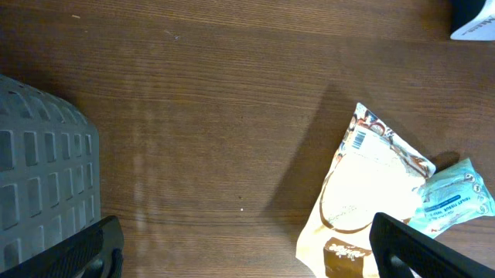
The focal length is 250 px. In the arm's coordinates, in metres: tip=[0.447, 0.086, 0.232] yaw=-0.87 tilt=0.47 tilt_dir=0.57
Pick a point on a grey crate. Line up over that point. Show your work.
Grey crate: at (49, 135)
Where the gripper would land: (235, 165)
Error right in the picture ≈ -0.162 m
Error up in the picture ≈ 0.036 m
Picture right, in the arm's axes = (cos(yaw), sin(yaw)) = (cos(-0.87), sin(-0.87)) = (0.645, -0.764)
Picture up, in the arm's axes = (-sin(yaw), cos(yaw)) = (0.764, 0.645)
Move = error right × picture right + error up × picture up = -0.162 × (0.645, -0.764) + 0.036 × (0.764, 0.645) = (-0.077, 0.147) m
Goal = tip + move = (0.447, 0.086) + (-0.077, 0.147) = (0.370, 0.233) m
Length of the move = √((-0.077)² + 0.147²) = 0.166 m
Lined up already (within 0.02 m)? 0.166 ≥ 0.02, so no
